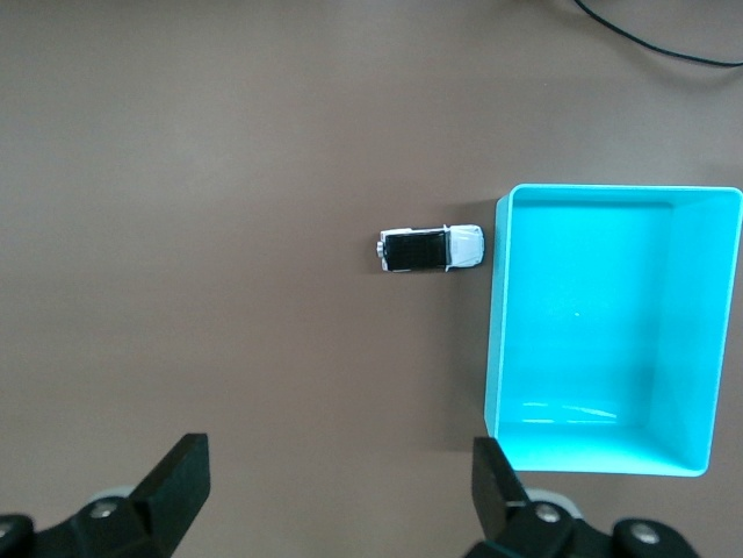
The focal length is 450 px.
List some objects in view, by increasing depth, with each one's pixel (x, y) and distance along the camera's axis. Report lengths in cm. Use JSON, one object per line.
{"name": "white toy car", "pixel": [446, 248], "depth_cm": 53.7}
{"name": "blue plastic bin", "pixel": [611, 305], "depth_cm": 57.6}

